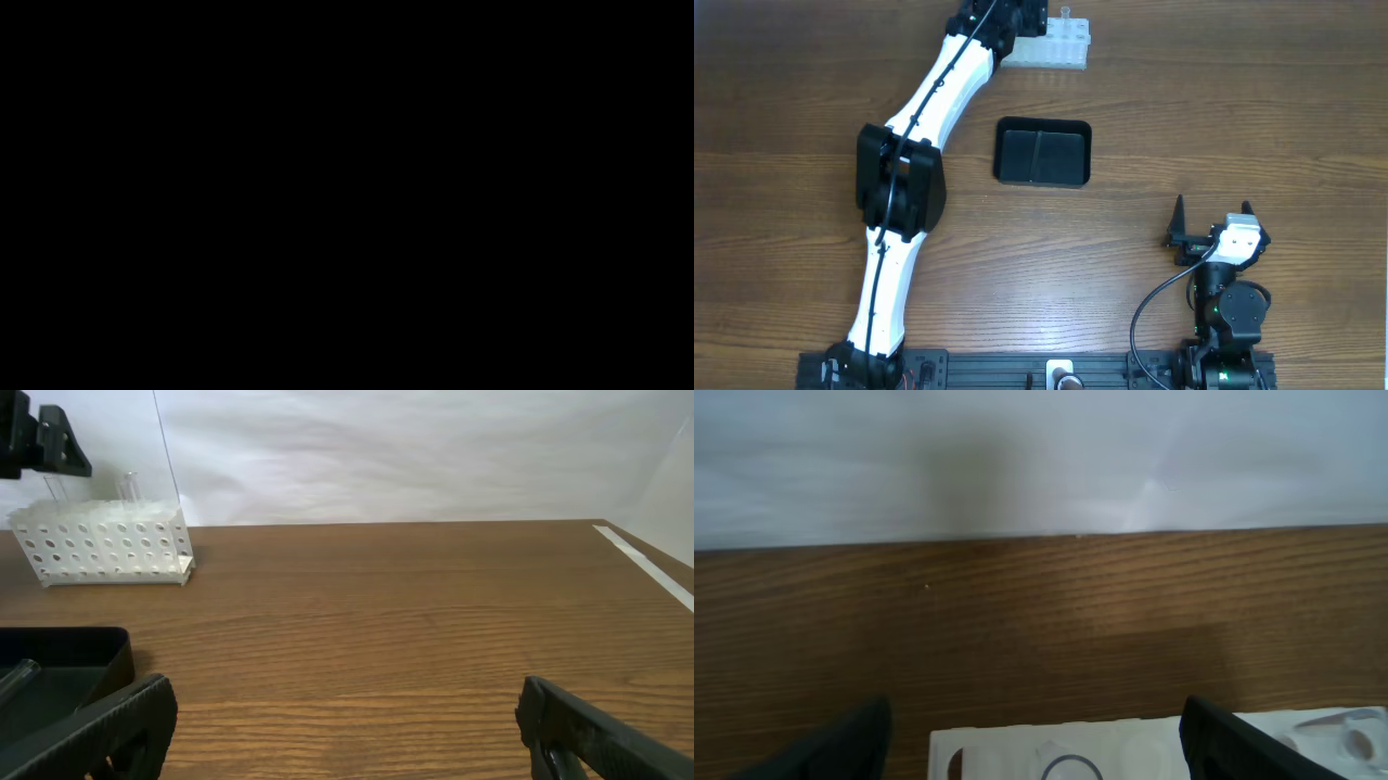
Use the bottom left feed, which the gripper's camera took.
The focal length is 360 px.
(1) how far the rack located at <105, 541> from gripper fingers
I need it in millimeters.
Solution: 444 millimeters
